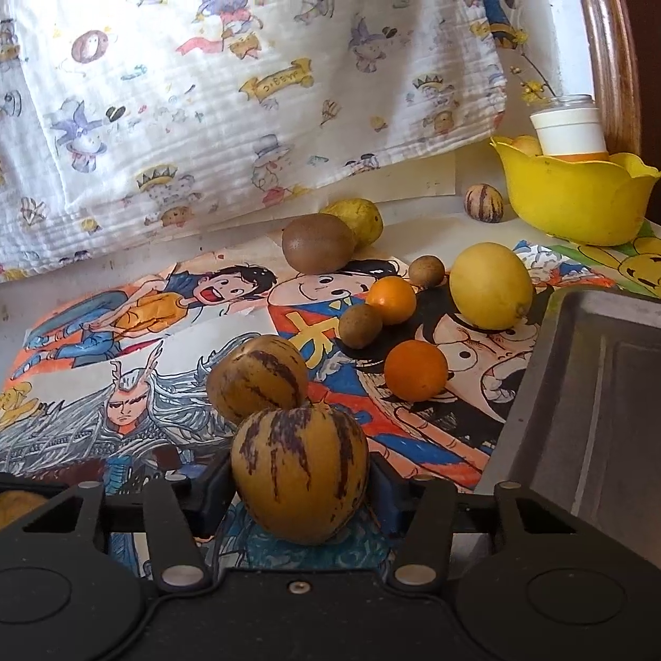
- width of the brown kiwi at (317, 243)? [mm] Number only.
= 65
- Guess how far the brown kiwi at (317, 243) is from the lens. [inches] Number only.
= 13
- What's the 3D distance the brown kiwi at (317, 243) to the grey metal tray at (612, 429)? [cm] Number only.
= 27
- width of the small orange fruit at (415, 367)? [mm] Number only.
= 33
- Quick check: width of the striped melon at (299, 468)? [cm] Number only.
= 4
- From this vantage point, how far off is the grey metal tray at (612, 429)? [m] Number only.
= 0.15
